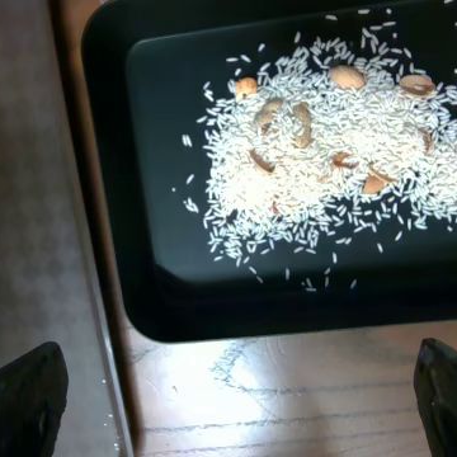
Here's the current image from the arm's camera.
In the gripper's forward direction, the gap from the tips to the black tray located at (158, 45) measures 20 cm.
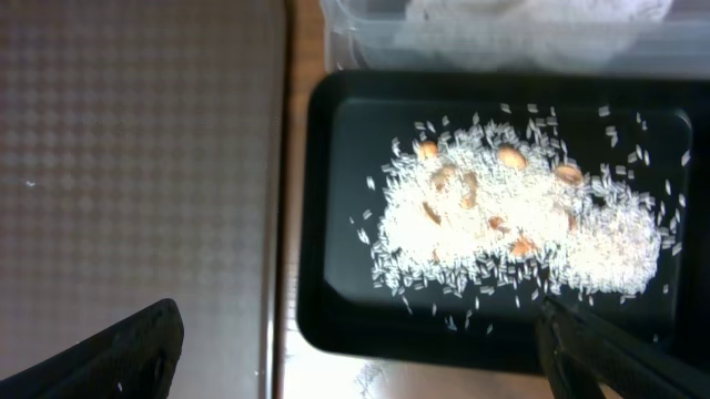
In the gripper's forward direction, the gap from the tips to the black tray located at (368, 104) measures 20 cm.
